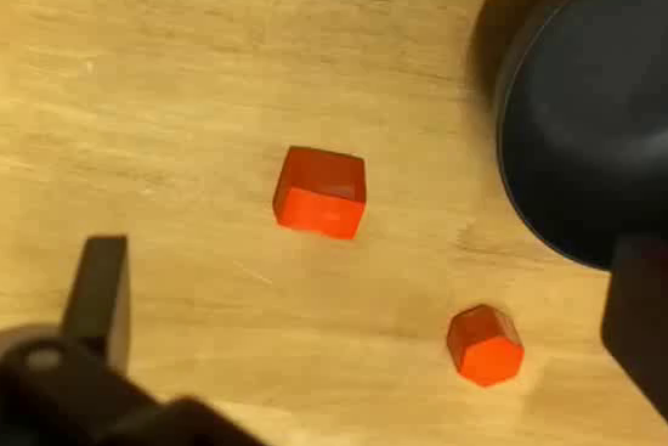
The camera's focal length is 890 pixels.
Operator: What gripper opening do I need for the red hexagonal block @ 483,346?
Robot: 0.039 metres
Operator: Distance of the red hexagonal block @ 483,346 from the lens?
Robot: 0.499 metres
